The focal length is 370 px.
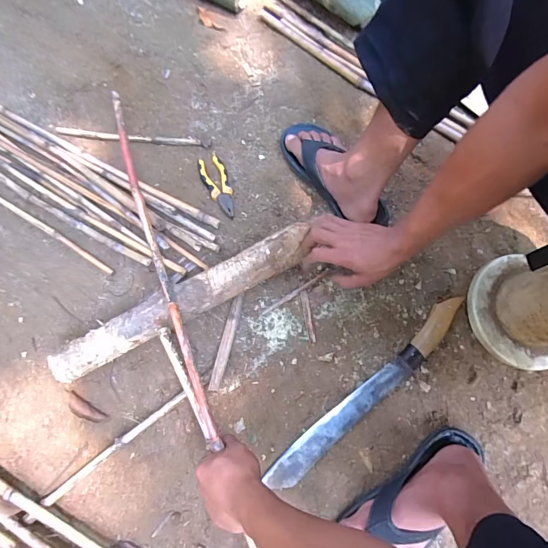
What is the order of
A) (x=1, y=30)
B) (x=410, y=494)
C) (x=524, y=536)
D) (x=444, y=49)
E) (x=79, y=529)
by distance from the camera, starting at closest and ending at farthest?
(x=524, y=536)
(x=444, y=49)
(x=410, y=494)
(x=79, y=529)
(x=1, y=30)

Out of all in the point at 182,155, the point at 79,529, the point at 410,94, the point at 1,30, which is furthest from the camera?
the point at 1,30

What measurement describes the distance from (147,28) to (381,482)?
41.55 inches

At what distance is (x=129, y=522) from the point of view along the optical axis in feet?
1.943

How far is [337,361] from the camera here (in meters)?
0.649

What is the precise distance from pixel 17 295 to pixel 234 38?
0.715 meters

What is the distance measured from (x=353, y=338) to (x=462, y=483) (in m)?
0.261

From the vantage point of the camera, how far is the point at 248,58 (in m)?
0.850

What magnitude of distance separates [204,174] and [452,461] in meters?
0.650

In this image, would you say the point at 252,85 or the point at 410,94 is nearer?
the point at 410,94

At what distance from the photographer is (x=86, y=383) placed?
64.5 centimetres

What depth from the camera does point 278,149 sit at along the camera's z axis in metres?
0.790

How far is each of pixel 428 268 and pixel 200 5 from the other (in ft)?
2.635

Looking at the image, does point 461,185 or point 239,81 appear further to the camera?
point 239,81

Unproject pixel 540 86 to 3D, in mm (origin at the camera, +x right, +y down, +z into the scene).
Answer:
(217, -152, 304)

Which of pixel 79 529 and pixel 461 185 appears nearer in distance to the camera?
pixel 461 185

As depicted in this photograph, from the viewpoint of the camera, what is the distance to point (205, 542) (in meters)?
0.577

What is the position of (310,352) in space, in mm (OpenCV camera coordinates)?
(63, 137, 652)

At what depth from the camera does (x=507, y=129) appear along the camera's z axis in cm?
33.8

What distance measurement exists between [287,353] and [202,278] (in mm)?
197

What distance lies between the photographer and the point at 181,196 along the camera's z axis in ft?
2.436

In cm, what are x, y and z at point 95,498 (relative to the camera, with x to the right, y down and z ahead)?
(-28.8, 36.2, 60.5)

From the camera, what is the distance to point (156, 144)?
0.796 metres
